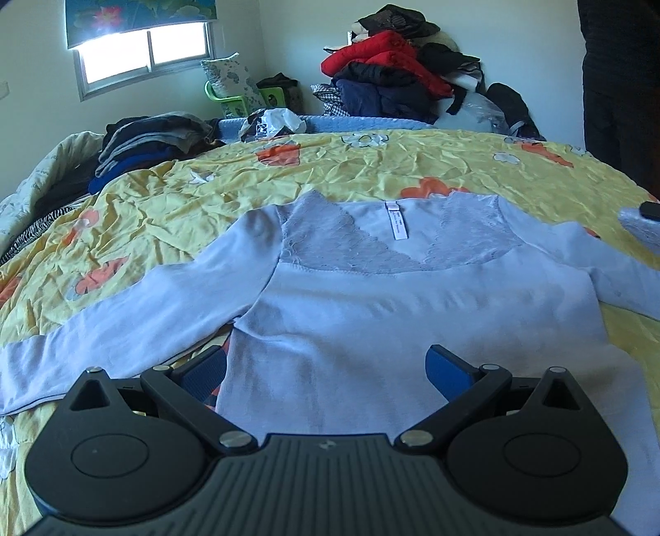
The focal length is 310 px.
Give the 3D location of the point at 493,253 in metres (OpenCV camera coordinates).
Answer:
(0.155, -0.018, 0.256)

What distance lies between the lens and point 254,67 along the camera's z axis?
2220mm

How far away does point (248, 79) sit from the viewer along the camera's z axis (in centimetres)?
183.8

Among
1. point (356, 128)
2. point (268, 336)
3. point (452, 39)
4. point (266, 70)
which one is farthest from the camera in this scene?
point (266, 70)

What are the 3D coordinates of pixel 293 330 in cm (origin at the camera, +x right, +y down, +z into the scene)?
(-2.3, 4.0, 21.1)

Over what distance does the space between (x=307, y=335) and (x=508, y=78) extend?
2102 mm

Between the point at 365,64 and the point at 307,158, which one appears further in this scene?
the point at 365,64

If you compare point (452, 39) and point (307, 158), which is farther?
point (452, 39)

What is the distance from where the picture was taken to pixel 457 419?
6.5 cm

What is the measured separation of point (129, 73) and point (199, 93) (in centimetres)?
60.1

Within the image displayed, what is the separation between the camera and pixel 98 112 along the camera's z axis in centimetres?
133.9

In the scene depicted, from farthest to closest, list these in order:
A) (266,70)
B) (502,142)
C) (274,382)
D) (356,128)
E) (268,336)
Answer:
(266,70) → (356,128) → (502,142) → (268,336) → (274,382)

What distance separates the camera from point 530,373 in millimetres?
159

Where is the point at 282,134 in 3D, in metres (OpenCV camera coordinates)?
(-0.113, -0.350, 0.720)

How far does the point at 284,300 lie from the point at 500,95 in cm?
198.4

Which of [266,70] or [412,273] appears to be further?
[266,70]

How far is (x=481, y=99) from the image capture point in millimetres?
1328

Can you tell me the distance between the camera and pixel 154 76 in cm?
156.0

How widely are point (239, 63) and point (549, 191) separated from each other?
2.19 m

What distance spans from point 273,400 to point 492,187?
39.8cm

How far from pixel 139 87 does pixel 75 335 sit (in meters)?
2.12

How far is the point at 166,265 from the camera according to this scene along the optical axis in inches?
10.81

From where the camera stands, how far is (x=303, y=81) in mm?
2219
